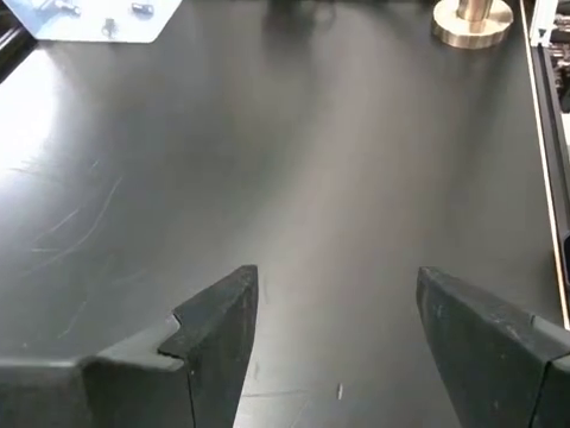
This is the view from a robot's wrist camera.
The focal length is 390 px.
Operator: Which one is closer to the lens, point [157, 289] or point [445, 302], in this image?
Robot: Point [445, 302] sits closer.
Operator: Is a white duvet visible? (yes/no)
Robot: no
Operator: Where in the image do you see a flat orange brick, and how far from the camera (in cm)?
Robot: The camera can't see the flat orange brick from here.
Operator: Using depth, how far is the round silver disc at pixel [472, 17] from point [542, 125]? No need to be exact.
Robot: They're about 20 centimetres apart.
